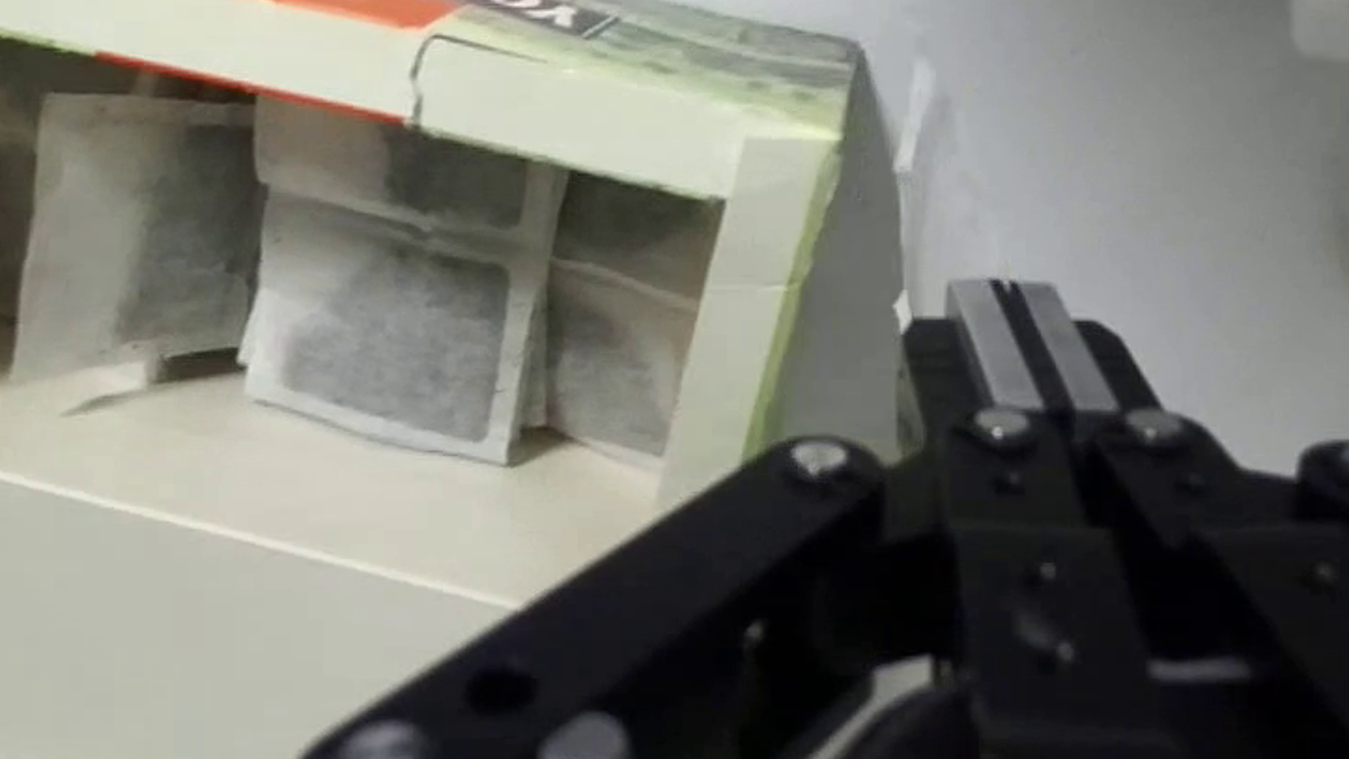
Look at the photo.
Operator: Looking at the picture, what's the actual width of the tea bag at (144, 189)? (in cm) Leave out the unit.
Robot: 6.2
